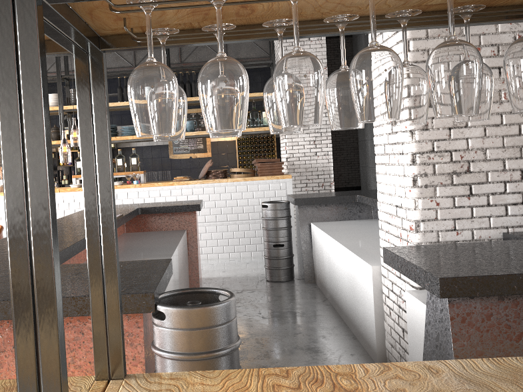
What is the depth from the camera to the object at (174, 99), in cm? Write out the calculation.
Edges: (163, 27), (168, 140)
Real size across the view ≈ 27.8 cm
Apparent size = √((168 - 163)² + (140 - 27)²) = 113 px
Focal length ≈ 590 px
Distance from the camera = focal length · real size / apparent size = 590 · 27.8 / 113 = 145.2 cm
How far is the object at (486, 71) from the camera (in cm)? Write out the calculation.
Edges: (470, 4), (484, 120)
Real size across the view ≈ 27.8 cm
Apparent size = √((484 - 470)² + (120 - 4)²) = 117 px
Distance from the camera = focal length · real size / apparent size = 590 · 27.8 / 117 = 140.2 cm
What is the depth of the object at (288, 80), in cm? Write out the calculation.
Edges: (271, 20), (291, 134)
Real size across the view ≈ 28.0 cm
Apparent size = √((291 - 271)² + (134 - 20)²) = 116 px
Distance from the camera = focal length · real size / apparent size = 590 · 28.0 / 116 = 142.4 cm
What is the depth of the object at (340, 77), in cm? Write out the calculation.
Edges: (340, 14), (345, 130)
Real size across the view ≈ 28.0 cm
Apparent size = √((345 - 340)² + (130 - 14)²) = 116 px
Distance from the camera = focal length · real size / apparent size = 590 · 28.0 / 116 = 142.4 cm
